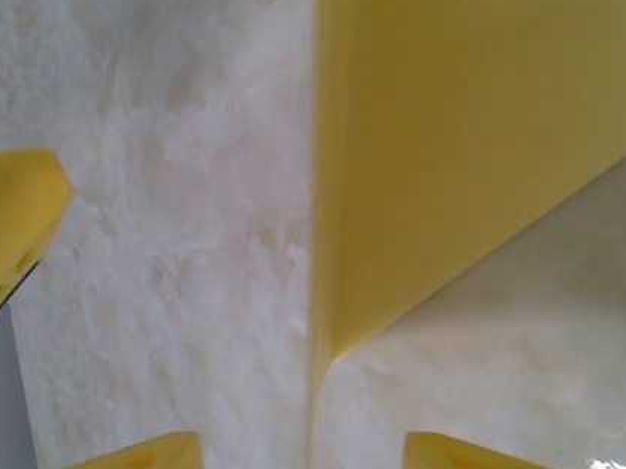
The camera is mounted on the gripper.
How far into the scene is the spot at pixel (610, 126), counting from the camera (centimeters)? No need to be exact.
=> ~11 cm
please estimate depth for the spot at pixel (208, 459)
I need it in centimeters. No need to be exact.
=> ~26 cm
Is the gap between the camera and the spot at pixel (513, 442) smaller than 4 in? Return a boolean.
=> false
